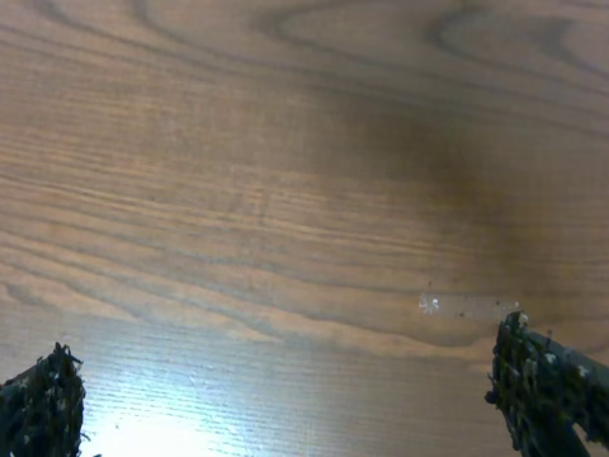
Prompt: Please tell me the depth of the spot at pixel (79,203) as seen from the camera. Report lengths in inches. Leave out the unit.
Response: 11.7

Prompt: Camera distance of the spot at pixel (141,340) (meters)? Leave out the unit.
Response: 0.293

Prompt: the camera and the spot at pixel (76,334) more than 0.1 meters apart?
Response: Yes.

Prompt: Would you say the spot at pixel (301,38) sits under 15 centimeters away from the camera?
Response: No.

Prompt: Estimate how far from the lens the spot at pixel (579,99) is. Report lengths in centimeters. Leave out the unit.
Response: 34.6

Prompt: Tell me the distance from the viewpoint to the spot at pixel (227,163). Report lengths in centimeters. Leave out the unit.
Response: 31.2

